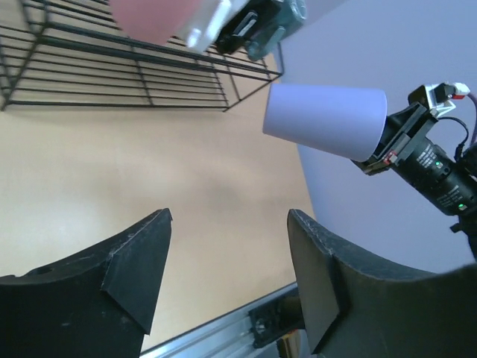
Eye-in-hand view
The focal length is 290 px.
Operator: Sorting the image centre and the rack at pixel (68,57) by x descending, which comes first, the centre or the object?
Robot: the centre
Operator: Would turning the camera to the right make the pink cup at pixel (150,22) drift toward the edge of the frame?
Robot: yes
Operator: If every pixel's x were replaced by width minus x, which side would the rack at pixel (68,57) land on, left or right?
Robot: right
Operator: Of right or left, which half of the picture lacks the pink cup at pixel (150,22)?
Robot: right
